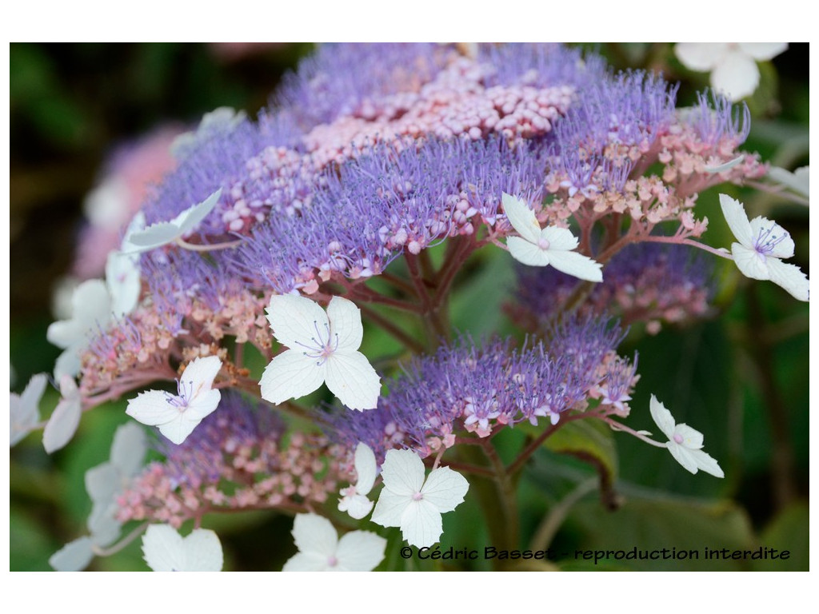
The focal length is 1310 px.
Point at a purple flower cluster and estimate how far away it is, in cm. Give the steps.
Pixel: (488, 387)
Endpoints: (331, 434), (621, 338)
Size in the image = sqrt((621 - 331)**2 + (434 - 338)**2) = 305 px
Physical size ~ 6.9 cm
Distance from the camera = focal length * physical size / size in the image = 1310 * 6.9 / 305 = 29.6 cm
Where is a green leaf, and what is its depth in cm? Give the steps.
Pixel: (661, 532)
Endpoints: (557, 553), (753, 536)
Size in the image = sqrt((753 - 557)**2 + (553 - 536)**2) = 197 px
Physical size ~ 5.8 cm
Distance from the camera = focal length * physical size / size in the image = 1310 * 5.8 / 197 = 38.6 cm
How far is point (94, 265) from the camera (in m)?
0.572
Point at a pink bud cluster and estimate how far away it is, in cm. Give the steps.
Pixel: (238, 480)
Endpoints: (117, 503), (345, 455)
Size in the image = sqrt((345 - 117)**2 + (503 - 455)**2) = 233 px
Physical size ~ 5.8 cm
Distance from the camera = focal length * physical size / size in the image = 1310 * 5.8 / 233 = 32.6 cm
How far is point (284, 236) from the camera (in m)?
0.290
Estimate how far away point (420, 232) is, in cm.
28.2
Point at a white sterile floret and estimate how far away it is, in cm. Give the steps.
Pixel: (318, 352)
Endpoints: (269, 305), (375, 406)
Size in the image = sqrt((375 - 269)**2 + (406 - 305)**2) = 146 px
Physical size ~ 3.2 cm
Distance from the camera = focal length * physical size / size in the image = 1310 * 3.2 / 146 = 28.7 cm
